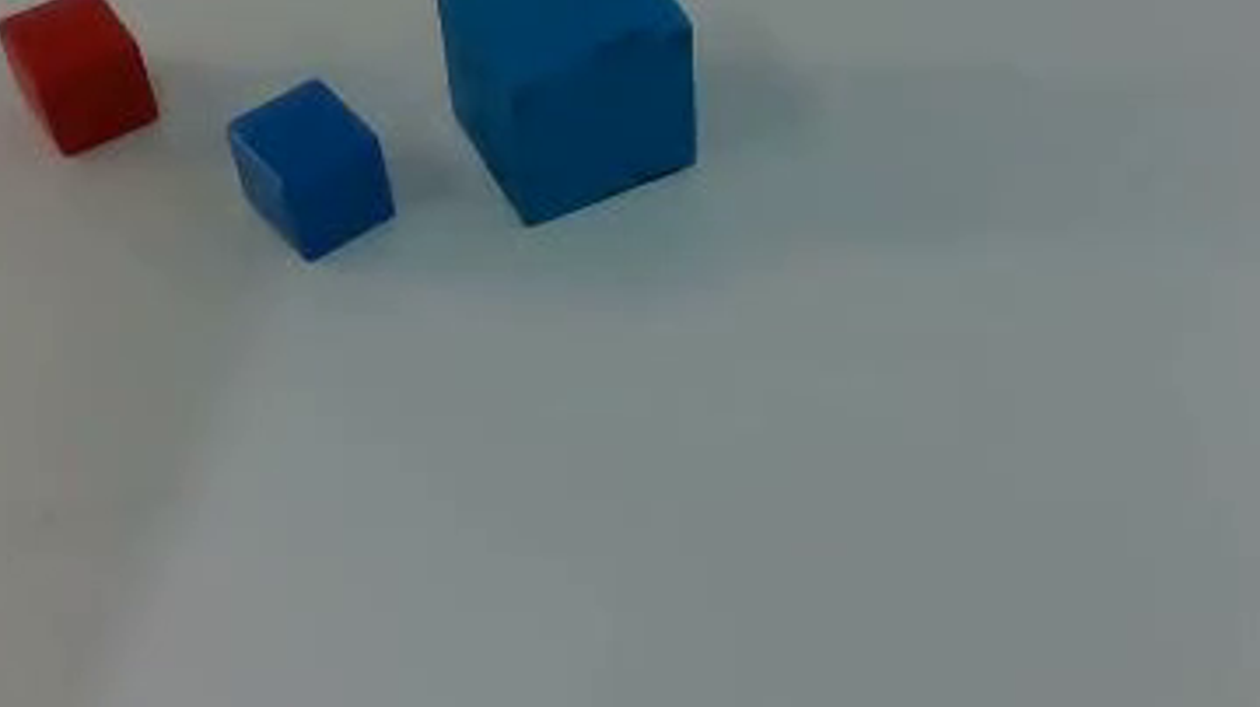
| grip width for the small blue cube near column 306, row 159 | 0.04 metres |
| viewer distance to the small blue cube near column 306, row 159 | 0.53 metres |
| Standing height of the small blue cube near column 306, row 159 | 0.03 metres |
